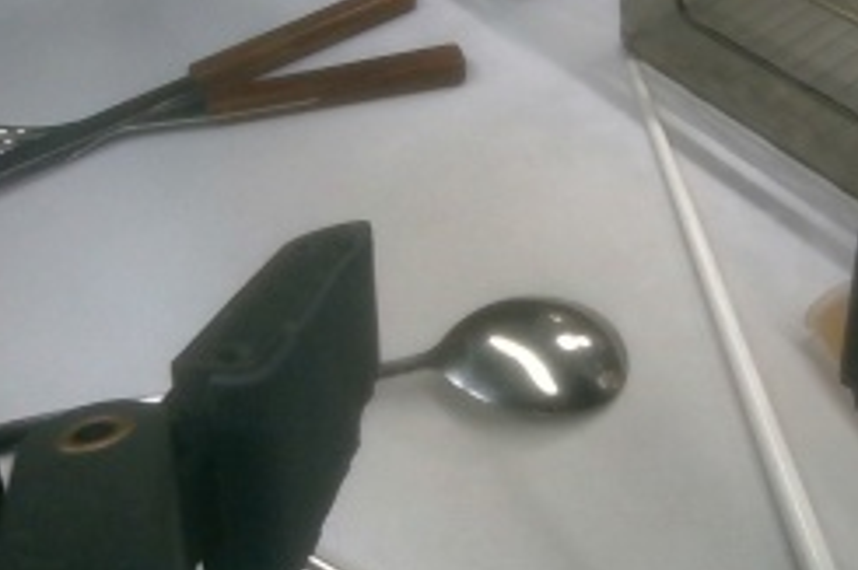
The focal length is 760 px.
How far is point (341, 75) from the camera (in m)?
0.289
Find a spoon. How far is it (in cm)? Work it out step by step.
Pixel: (530, 358)
Edge pixels: (418, 356), (625, 356)
Span in pixels = 625 - 418 = 207 px
True span ≈ 5.6 cm
Depth = focal length · true span / span in pixels = 760 · 5.6 / 207 = 20.6 cm
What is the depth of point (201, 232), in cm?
25.3
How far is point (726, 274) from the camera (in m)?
0.227
